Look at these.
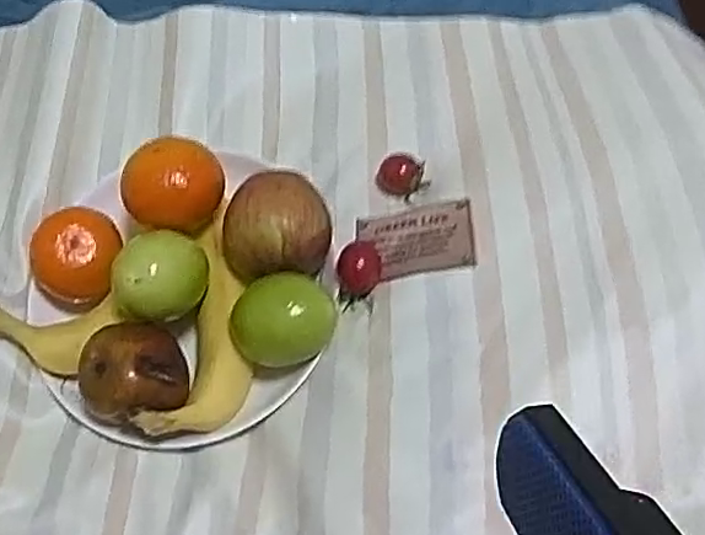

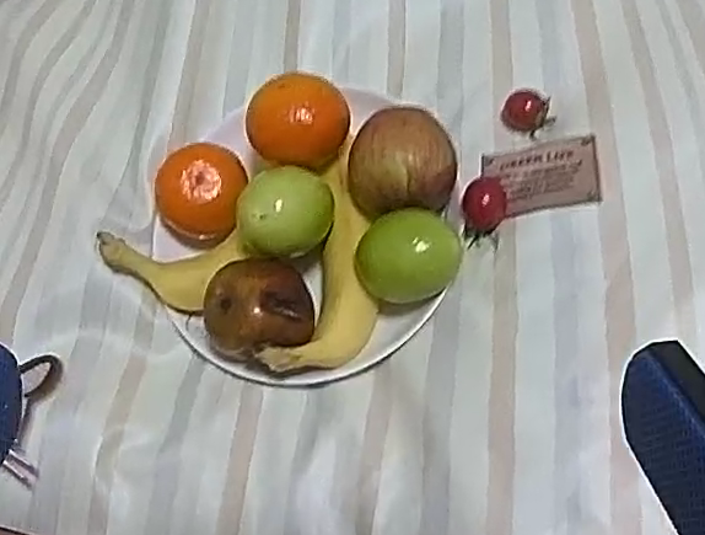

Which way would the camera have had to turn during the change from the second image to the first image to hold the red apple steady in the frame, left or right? left
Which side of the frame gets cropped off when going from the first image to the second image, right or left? right
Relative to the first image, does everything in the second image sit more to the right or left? right
